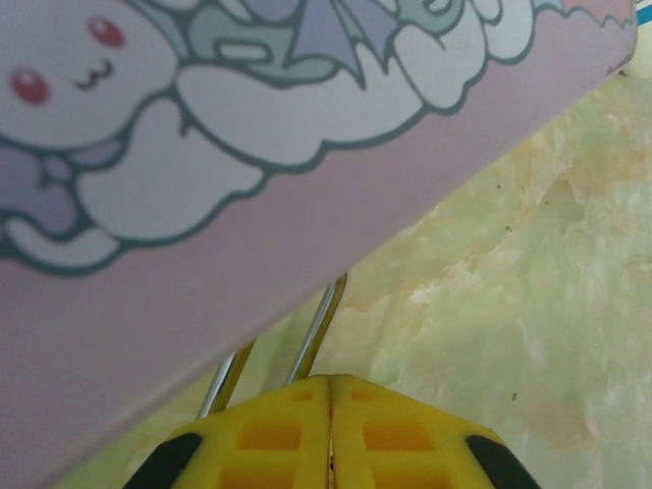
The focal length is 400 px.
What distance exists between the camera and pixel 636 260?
0.250 meters

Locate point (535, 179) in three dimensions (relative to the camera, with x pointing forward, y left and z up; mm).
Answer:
(196, -103, 32)

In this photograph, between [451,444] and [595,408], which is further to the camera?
[595,408]

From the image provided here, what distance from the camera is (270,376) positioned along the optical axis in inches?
4.36

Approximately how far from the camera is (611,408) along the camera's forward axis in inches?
8.41

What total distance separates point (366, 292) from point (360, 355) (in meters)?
0.020

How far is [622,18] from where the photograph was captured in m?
0.079

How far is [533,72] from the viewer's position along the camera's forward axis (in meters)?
0.063

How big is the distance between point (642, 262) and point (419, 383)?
21.0cm

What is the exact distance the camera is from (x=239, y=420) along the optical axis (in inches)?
2.70

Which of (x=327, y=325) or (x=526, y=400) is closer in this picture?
(x=327, y=325)

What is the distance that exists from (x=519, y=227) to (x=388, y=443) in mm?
144

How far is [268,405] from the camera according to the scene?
0.073m

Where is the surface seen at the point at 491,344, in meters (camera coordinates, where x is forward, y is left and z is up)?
(0.164, -0.068, -0.041)

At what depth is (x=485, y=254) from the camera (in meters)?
0.168

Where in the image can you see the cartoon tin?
(255, 203)

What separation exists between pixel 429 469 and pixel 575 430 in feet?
0.595

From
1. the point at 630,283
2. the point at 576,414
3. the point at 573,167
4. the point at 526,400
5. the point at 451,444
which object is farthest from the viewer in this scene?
the point at 630,283
